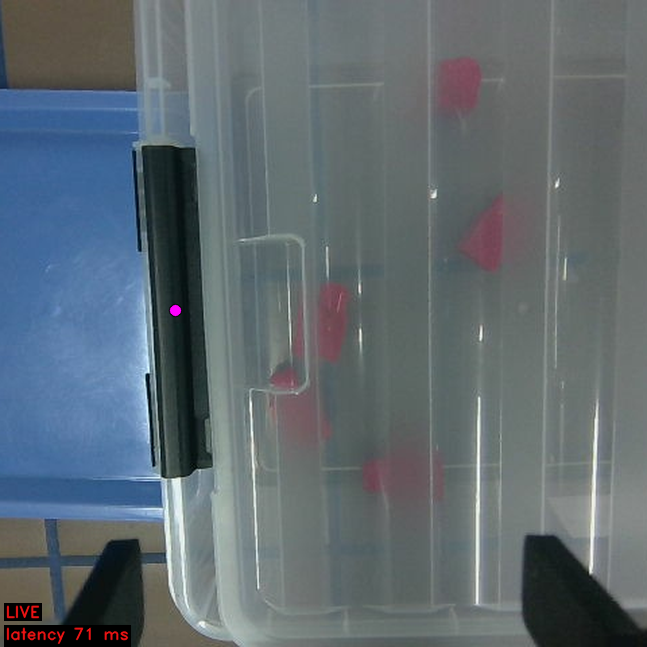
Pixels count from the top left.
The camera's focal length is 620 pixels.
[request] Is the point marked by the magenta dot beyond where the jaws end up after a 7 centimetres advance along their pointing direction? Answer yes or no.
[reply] yes
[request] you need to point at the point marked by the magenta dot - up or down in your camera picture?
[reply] up
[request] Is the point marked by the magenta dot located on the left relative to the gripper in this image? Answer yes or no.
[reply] yes
